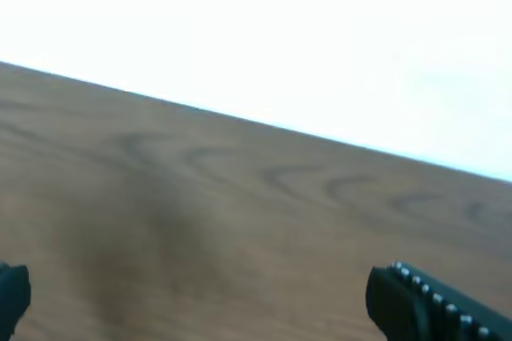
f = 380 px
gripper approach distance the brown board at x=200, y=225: 29 cm.
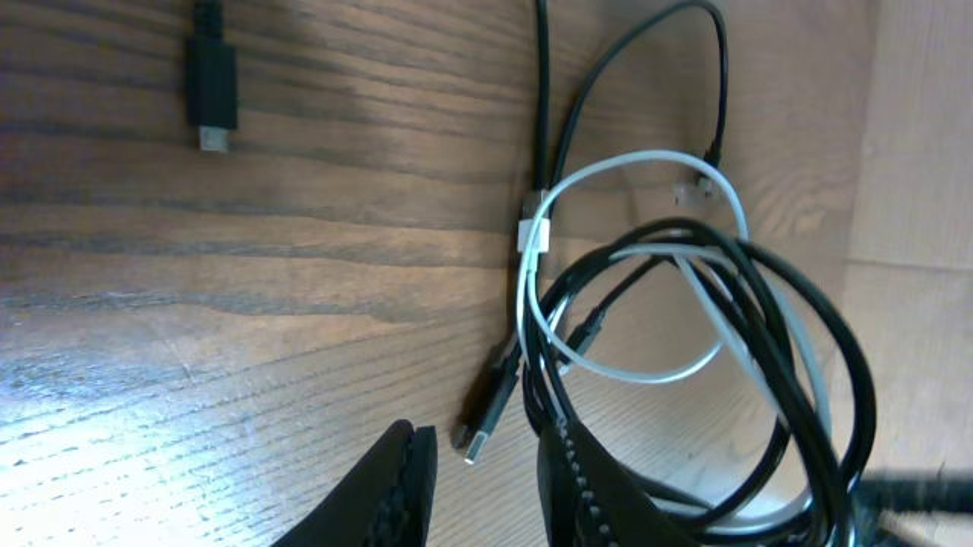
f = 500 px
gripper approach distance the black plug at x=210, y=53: 7 cm.
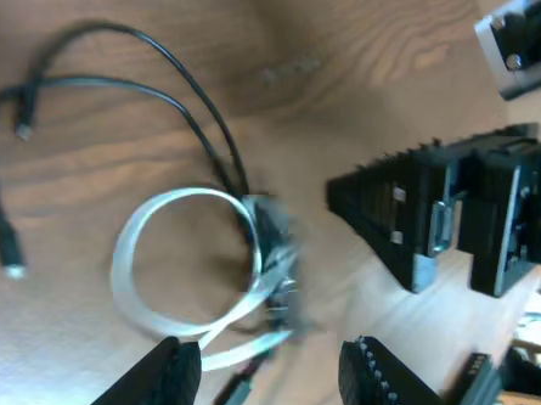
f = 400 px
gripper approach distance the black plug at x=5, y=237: 12 cm.
